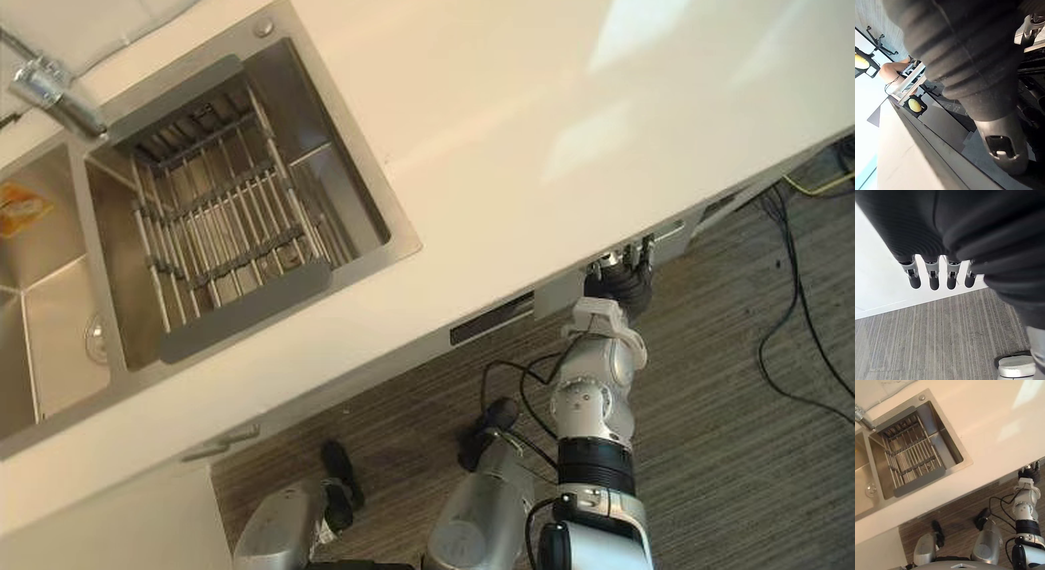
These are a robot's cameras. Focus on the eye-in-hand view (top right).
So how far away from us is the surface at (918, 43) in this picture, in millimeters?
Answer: 62 millimeters
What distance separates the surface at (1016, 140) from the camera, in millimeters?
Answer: 72 millimeters
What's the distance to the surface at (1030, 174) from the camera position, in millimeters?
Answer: 77 millimeters
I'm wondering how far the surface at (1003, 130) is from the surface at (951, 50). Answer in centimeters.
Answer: 5.4 centimeters
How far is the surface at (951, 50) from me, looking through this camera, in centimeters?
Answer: 5.7 centimeters
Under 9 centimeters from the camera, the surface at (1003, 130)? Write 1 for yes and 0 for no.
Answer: 1
